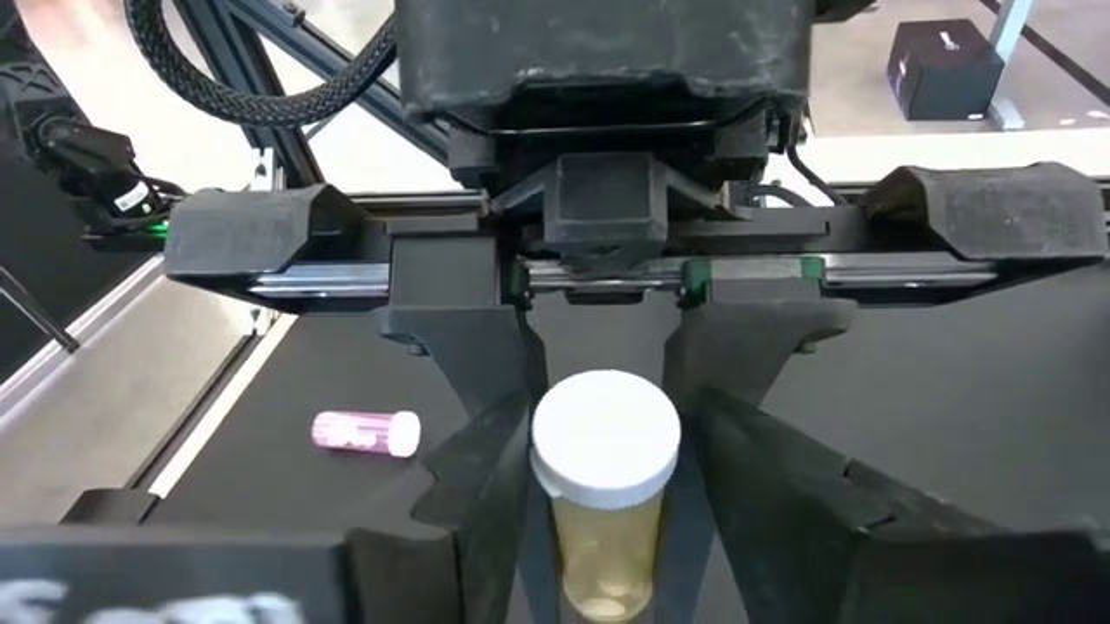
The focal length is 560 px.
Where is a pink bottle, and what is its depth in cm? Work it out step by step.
Location: (368, 432)
Edge pixels: (311, 434), (420, 434)
Size in the image = 420 - 311 = 109 px
Physical size: about 7.1 cm
Distance from the camera = focal length * physical size / size in the image = 560 * 7.1 / 109 = 36.5 cm
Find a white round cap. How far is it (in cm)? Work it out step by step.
Location: (607, 427)
Edge pixels: (606, 371), (606, 508)
Size in the image = 508 - 371 = 137 px
Physical size: about 2.5 cm
Distance from the camera = focal length * physical size / size in the image = 560 * 2.5 / 137 = 10.2 cm
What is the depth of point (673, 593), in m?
0.119
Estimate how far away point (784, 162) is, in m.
0.466
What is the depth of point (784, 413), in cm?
33.1
